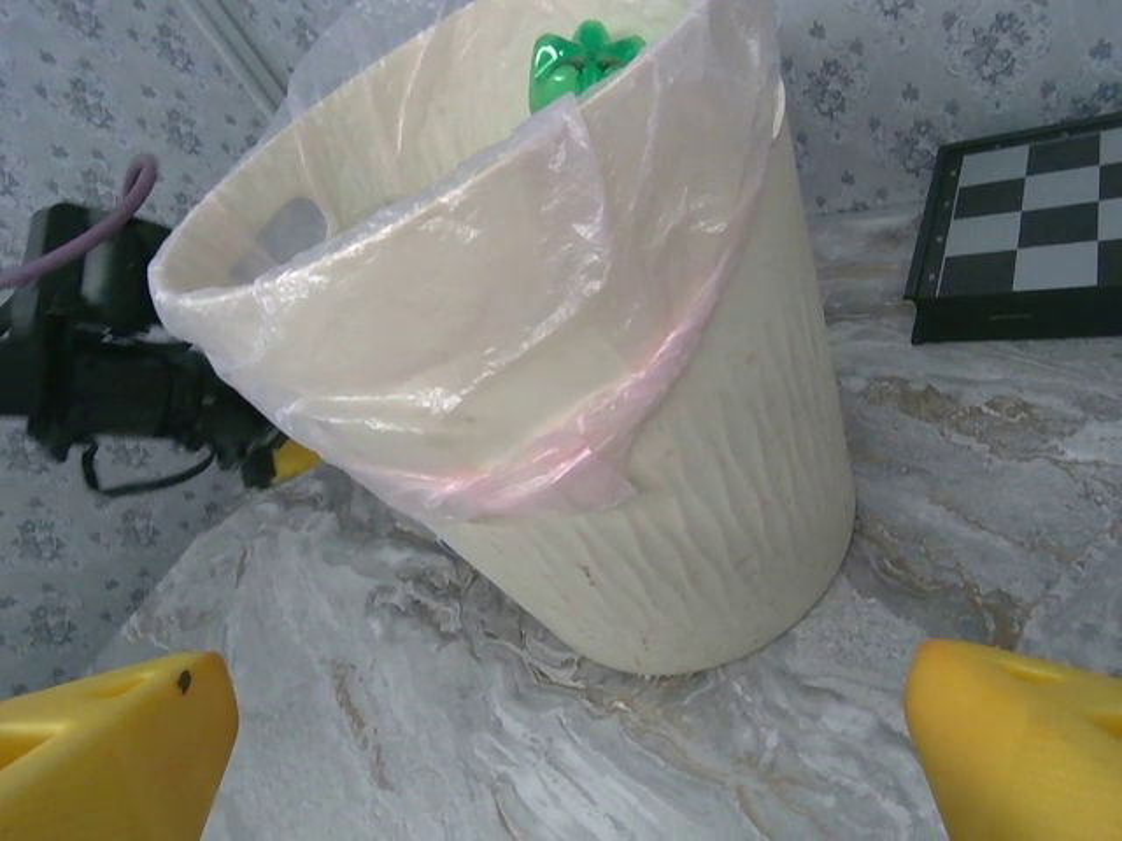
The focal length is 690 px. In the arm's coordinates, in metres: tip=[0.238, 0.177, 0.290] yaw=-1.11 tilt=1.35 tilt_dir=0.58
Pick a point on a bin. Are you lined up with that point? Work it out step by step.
Bin: at (702, 456)
Going straight down, the gripper lands: below the image
Offset right in the image ≈ 0.005 m
Offset up in the image ≈ 0.139 m
Image right, in the arm's axes = (cos(yaw), sin(yaw)) = (cos(-1.11), sin(-1.11)) = (0.445, -0.896)
Image up, in the arm's axes = (-sin(yaw), cos(yaw)) = (0.896, 0.445)
Move = offset right · image right + offset up · image up = 0.005 · (0.445, -0.896) + 0.139 · (0.896, 0.445) = (0.127, 0.057) m
Goal = tip + move = (0.238, 0.177) + (0.127, 0.057) = (0.365, 0.234) m
Length of the move = √(0.127² + 0.057²) = 0.139 m
Lined up (within 0.02 m)? 0.139 ≥ 0.02, so no
